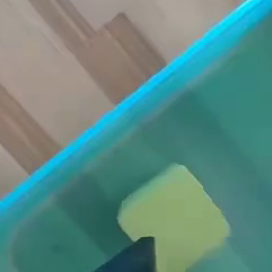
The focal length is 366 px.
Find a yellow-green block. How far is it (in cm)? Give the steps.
Pixel: (175, 220)
Edges: (145, 185), (200, 259)
Span in the image = sqrt((200 - 145)^2 + (259 - 185)^2) = 92 px
True span: about 3.3 cm
Distance = focal length * true span / span in the image = 366 * 3.3 / 92 = 13.1 cm
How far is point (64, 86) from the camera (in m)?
0.147
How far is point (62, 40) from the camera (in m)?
0.144
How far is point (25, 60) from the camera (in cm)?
14.3
